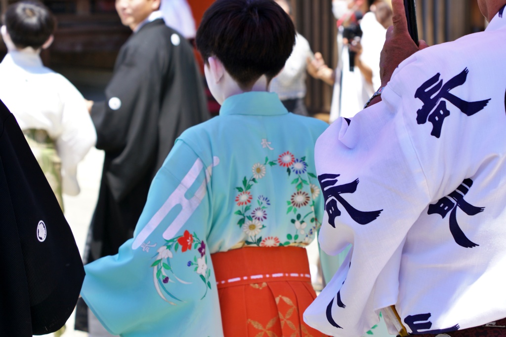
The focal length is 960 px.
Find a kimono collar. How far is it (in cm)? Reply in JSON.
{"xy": [253, 104], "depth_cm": 208.5}
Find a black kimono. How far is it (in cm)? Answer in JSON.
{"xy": [142, 126], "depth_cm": 297.7}
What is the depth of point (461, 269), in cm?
163.7
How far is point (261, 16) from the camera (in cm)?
205.9
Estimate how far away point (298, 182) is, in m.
2.077
